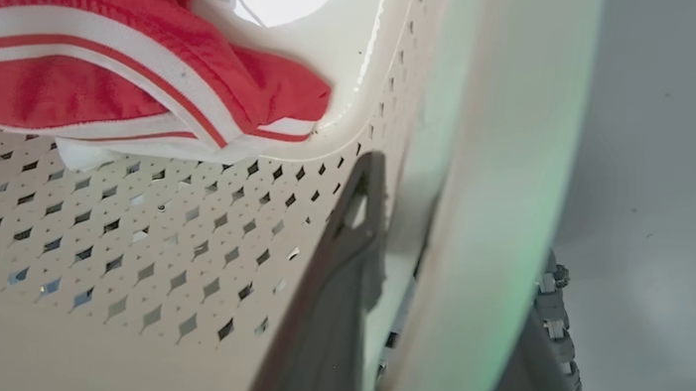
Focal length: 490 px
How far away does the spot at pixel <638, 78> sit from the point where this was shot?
41.2 centimetres.
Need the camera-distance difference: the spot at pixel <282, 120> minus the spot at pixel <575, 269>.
-29.8 centimetres.
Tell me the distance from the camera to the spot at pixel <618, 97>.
42.6 centimetres.
